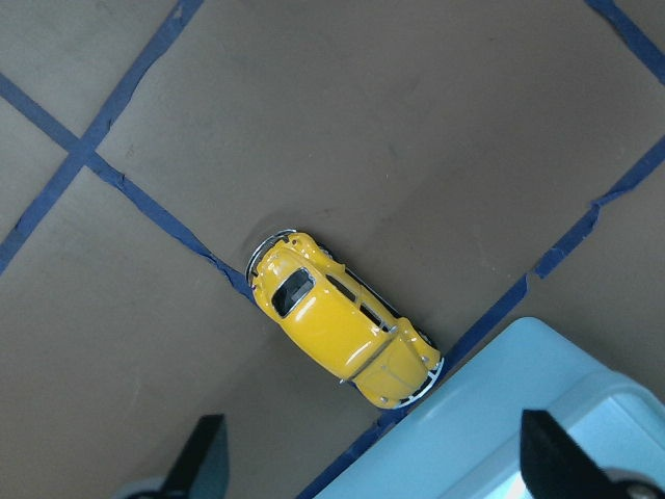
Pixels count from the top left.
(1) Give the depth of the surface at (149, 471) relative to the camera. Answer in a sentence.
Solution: Relative to the camera, the surface at (149, 471) sits at a depth of 310 mm.
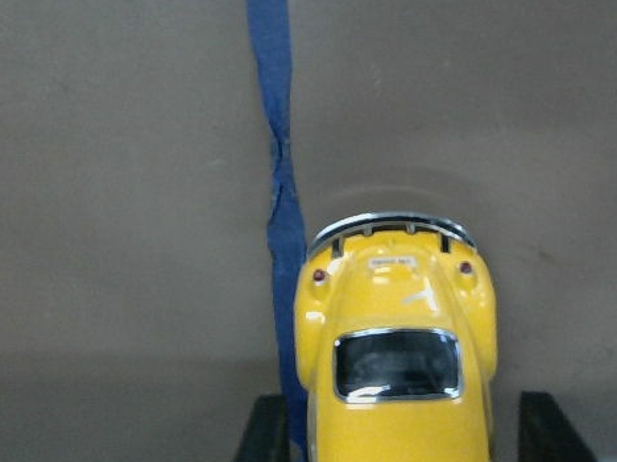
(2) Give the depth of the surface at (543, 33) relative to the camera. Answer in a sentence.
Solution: Relative to the camera, the surface at (543, 33) sits at a depth of 139 mm.
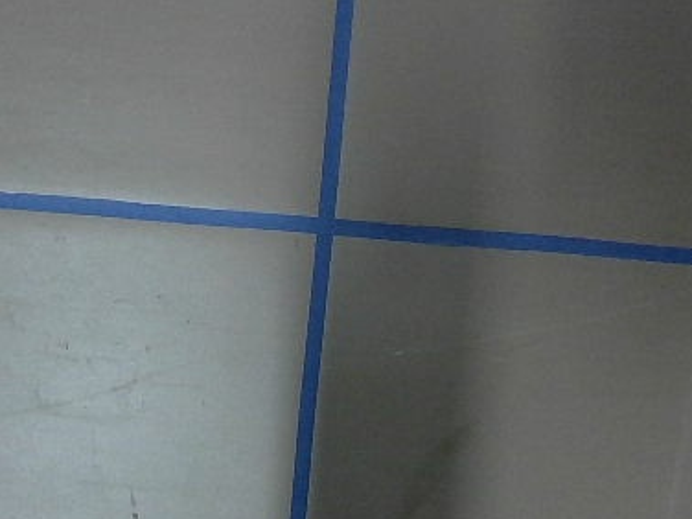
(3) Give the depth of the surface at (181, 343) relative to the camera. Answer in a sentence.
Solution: Relative to the camera, the surface at (181, 343) sits at a depth of 512 mm.
